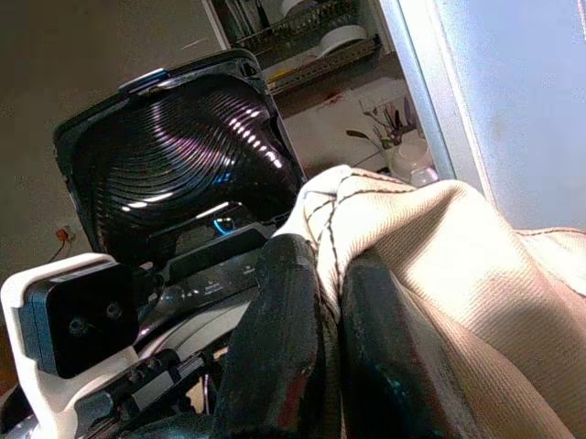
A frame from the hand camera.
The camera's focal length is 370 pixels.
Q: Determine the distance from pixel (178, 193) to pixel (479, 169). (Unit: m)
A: Roughly 0.533 m
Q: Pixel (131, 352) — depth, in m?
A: Roughly 0.176 m
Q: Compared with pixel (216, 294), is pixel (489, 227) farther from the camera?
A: No
